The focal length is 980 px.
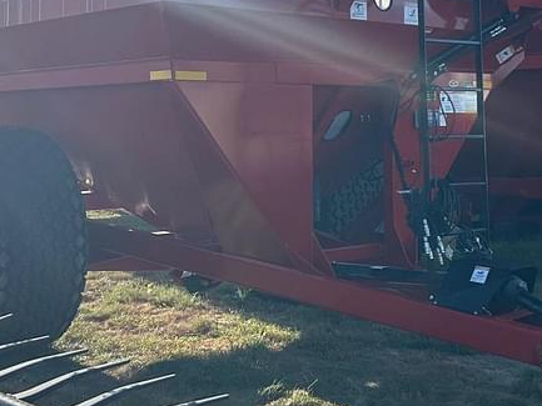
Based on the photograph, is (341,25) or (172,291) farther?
(172,291)

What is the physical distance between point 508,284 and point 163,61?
63.5 inches

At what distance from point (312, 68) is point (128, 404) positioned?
165 centimetres

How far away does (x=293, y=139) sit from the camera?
4288 millimetres

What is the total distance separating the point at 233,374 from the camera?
15.4 feet

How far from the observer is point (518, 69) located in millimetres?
6394

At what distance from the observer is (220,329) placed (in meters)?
5.59

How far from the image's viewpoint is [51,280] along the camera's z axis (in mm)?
4542

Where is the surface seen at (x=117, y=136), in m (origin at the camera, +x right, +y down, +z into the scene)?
(-0.75, -0.33, 4.79)

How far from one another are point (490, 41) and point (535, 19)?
245mm

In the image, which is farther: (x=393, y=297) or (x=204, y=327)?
(x=204, y=327)

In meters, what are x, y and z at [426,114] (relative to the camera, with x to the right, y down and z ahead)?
(0.71, -0.41, 4.44)

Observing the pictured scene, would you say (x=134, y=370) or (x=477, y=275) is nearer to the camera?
(x=477, y=275)

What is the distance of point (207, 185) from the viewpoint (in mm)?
4409

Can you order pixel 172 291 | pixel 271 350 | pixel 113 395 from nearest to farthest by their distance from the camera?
1. pixel 113 395
2. pixel 271 350
3. pixel 172 291

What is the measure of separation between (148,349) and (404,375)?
1.34m

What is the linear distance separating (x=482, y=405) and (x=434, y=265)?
2.03ft

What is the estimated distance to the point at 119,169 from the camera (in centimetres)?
517

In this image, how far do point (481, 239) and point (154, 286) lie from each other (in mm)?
2993

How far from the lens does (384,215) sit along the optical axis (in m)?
4.79

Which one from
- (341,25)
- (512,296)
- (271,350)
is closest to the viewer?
(512,296)

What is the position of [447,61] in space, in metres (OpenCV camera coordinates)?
(0.86, -0.69, 4.71)

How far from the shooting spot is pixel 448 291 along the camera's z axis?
369cm
